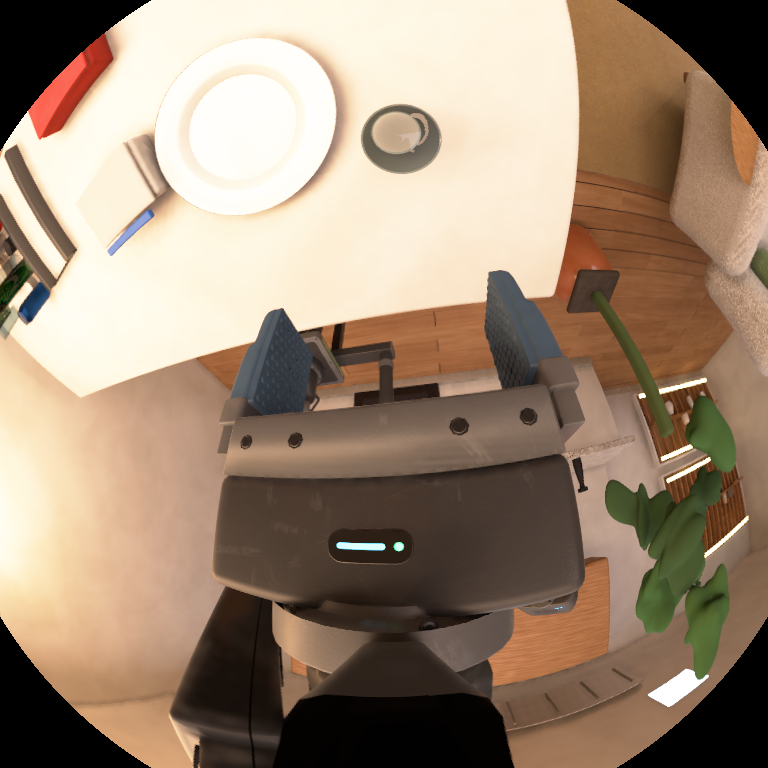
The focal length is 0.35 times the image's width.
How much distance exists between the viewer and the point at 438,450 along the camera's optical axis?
0.061 metres

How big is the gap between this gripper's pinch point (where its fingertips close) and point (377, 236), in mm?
301

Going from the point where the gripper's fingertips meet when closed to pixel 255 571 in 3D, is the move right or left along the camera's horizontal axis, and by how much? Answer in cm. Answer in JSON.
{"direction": "left", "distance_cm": 3.4}

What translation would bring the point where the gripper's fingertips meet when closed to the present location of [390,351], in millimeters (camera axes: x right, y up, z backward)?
(14, 46, -528)

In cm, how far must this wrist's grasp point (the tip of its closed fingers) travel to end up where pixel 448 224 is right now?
30.9

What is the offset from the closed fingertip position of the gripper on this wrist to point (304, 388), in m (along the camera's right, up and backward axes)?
(-0.043, -0.035, -0.008)

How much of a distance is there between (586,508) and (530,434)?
9.801ft

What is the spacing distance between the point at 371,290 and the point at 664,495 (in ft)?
3.696

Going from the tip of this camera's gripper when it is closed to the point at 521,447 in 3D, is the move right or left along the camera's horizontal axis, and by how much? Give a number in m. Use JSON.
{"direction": "right", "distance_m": 0.030}

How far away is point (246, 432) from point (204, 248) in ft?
1.472

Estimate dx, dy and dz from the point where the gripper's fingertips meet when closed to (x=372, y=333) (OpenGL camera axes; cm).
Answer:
(-8.2, 31.8, -172.7)

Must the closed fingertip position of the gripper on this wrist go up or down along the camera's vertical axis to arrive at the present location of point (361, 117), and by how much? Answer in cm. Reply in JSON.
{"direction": "up", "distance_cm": 28.7}

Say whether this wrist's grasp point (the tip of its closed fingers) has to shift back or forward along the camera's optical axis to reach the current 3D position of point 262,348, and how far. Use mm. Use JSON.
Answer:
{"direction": "back", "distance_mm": 21}

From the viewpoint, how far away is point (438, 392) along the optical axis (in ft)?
7.162

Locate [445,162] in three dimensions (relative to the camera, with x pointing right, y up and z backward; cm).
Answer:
(8.0, 28.7, -26.2)

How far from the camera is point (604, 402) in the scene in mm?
1785

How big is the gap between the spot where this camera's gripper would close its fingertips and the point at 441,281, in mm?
350

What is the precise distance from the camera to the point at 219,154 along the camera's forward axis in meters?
0.220

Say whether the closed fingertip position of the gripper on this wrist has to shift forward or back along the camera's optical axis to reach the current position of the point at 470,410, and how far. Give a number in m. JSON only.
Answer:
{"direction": "back", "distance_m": 0.063}

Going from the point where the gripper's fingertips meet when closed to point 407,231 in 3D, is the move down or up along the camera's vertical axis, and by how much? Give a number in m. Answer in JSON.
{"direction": "up", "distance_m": 0.192}
